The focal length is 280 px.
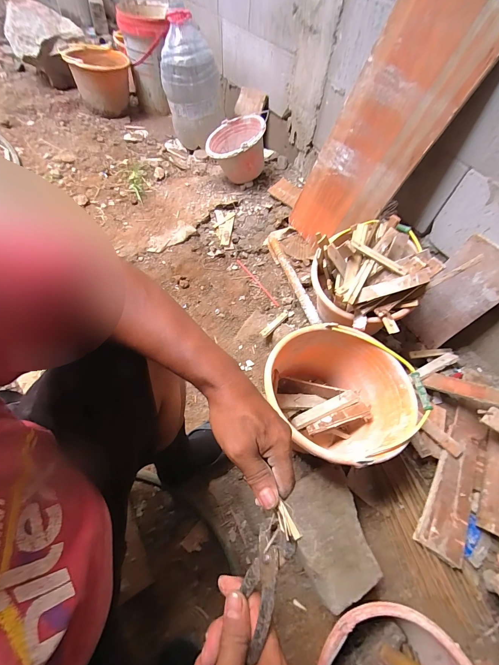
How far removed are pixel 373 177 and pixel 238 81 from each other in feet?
3.90

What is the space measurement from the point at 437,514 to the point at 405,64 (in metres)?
1.06

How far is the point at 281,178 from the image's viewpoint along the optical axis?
1.28 meters

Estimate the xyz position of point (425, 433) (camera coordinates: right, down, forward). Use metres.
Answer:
(0.463, 0.265, 0.749)

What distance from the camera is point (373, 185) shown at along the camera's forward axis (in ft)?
2.70

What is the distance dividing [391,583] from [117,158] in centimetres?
197.5

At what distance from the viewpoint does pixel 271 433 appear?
0.26 meters

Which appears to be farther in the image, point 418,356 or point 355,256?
point 418,356

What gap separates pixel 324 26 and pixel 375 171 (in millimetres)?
555

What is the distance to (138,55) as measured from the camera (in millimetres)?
1480

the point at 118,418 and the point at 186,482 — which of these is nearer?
the point at 118,418

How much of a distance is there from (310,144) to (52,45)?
5.631ft

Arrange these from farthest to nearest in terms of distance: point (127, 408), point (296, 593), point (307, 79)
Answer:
point (307, 79) → point (296, 593) → point (127, 408)

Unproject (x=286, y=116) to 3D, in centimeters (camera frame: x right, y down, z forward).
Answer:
(16.2, -96.4, 124.4)

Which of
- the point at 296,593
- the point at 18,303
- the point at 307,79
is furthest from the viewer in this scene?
the point at 307,79

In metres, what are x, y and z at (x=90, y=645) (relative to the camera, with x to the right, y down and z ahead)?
(-0.161, 0.316, 0.275)

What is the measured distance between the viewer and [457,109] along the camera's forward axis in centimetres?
63.6

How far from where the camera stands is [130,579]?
591 mm

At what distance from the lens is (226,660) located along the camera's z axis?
0.20m

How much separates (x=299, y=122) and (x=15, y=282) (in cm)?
132.6

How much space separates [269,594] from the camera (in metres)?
0.22

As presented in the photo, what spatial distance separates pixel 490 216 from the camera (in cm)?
70.8
